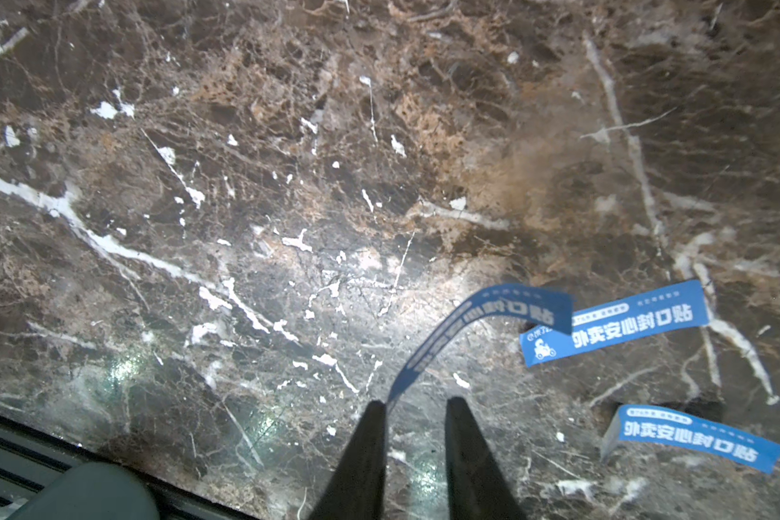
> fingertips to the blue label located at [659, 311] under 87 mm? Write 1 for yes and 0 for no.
0
